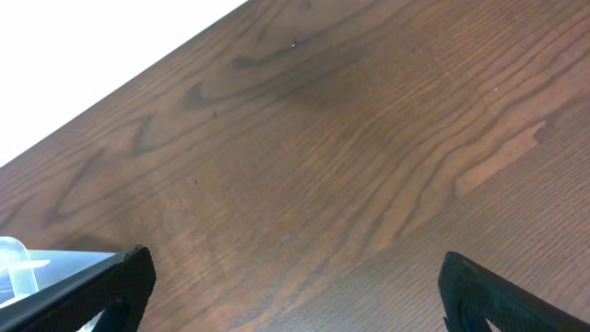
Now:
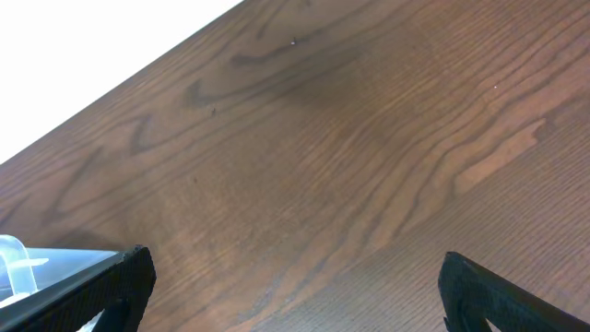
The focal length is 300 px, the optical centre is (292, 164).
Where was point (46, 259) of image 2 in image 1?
[47, 261]
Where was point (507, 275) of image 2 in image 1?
[508, 277]
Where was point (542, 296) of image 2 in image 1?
[543, 297]
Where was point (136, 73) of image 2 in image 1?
[138, 75]
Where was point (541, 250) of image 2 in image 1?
[542, 252]
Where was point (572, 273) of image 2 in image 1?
[574, 275]
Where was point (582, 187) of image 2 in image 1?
[583, 189]
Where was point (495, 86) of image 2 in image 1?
[495, 88]
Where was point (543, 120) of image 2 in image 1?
[543, 122]
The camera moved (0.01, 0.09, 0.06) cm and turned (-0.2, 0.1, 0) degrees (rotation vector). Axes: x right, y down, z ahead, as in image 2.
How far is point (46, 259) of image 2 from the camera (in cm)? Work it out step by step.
Same point in image 1: (47, 261)
Lens distortion: small
Without the rotation = (47, 261) rotated by (0.2, -0.1, 0) degrees = (46, 260)
Shift in y = 260 − 259 = 1 px, too small to triangulate
Depth by eye ≈ 25.4 cm
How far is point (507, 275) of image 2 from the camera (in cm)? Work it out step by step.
Same point in image 1: (508, 277)
Lens distortion: small
Without the rotation = (508, 277) rotated by (0.2, -0.1, 0) degrees = (507, 276)
Shift in y = 276 − 275 = 1 px, too small to triangulate
Depth by eye ≈ 28.6 cm
